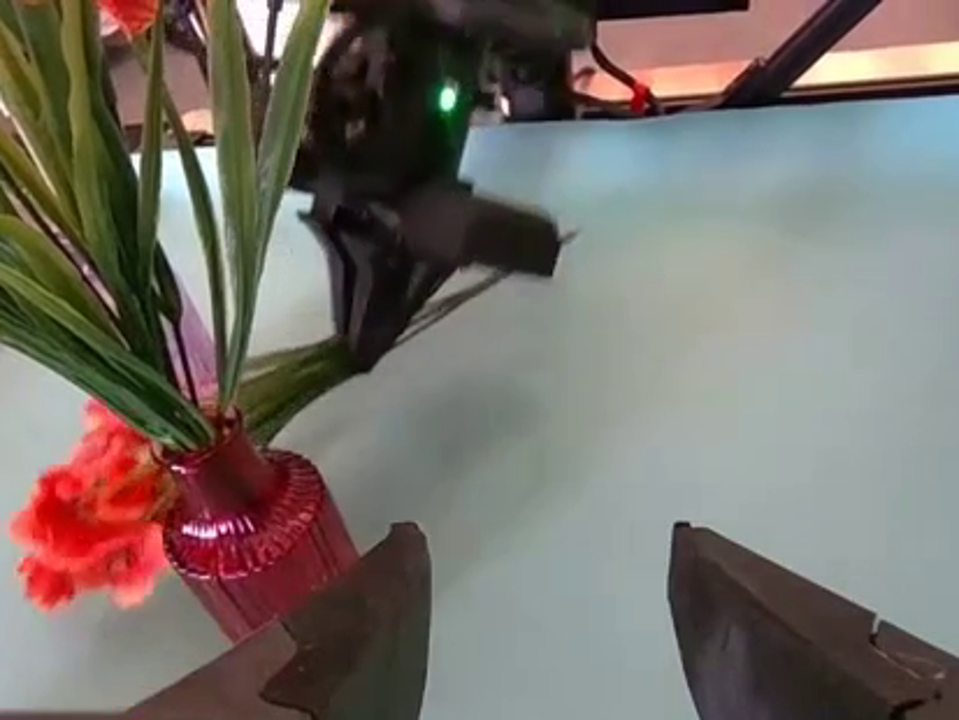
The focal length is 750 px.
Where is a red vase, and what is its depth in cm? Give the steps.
Location: (258, 544)
Edges: (176, 565), (321, 478)
Apparent span = √((321 - 176)² + (565 - 478)²) = 169 px
Actual span ≈ 5.7 cm
Depth = focal length × actual span / apparent span = 750 × 5.7 / 169 = 25.3 cm
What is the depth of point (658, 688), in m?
0.280
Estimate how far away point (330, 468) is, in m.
0.390
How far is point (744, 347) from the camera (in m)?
0.402
